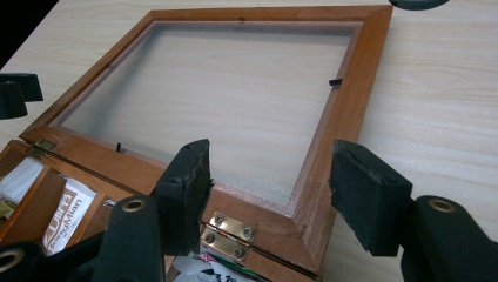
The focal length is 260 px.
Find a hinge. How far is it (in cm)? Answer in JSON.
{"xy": [227, 237], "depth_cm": 11.7}
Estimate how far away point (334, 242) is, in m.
0.15
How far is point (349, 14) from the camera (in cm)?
19.4
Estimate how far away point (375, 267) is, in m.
0.14
